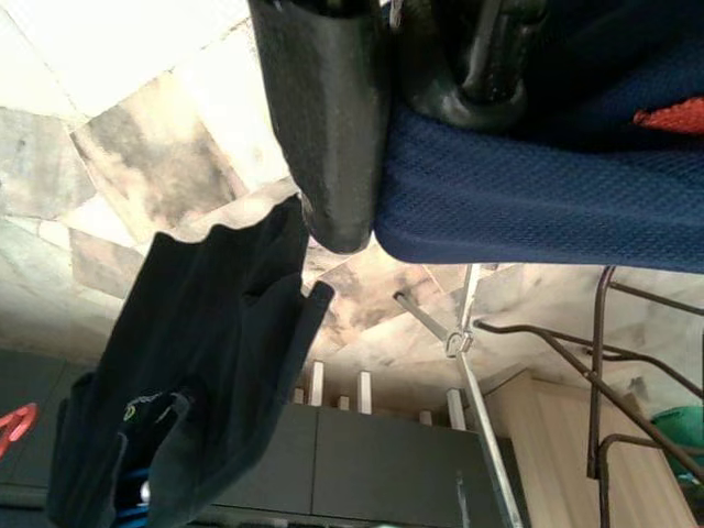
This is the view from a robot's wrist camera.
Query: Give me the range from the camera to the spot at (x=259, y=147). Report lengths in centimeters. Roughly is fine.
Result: 92
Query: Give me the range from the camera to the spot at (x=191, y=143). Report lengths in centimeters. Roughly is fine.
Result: 92
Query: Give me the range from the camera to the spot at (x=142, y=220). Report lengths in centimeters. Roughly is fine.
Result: 108
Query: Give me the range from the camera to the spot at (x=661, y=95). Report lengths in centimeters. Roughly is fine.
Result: 6
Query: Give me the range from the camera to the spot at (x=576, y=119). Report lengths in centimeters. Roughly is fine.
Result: 7
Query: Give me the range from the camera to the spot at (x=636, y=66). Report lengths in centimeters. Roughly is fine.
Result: 6
